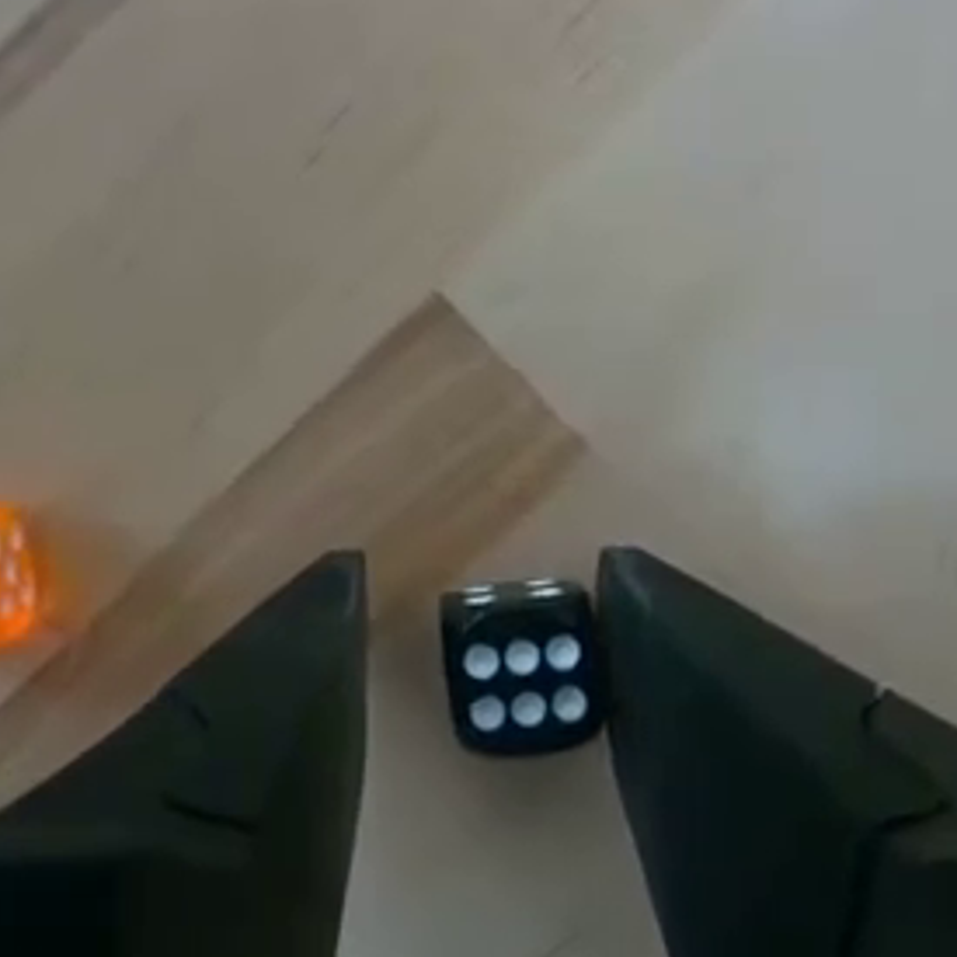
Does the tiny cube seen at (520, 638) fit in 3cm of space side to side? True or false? True
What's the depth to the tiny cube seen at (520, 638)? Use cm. Depth: 10.0cm.
